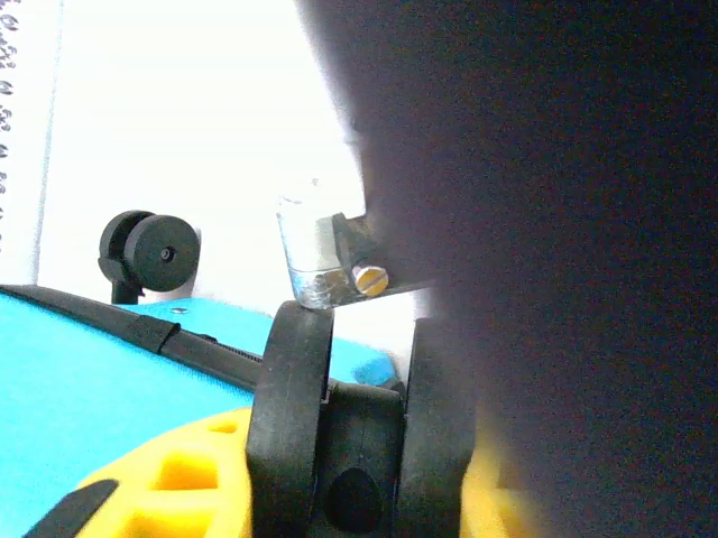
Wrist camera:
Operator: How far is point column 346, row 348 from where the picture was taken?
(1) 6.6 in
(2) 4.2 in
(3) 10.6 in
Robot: (3)
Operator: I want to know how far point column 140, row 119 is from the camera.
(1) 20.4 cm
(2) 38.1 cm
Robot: (2)
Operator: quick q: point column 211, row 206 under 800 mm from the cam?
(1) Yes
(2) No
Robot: (1)
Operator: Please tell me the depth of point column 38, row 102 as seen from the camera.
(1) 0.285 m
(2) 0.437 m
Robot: (2)
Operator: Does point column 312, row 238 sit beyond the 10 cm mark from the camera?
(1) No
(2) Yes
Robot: (1)
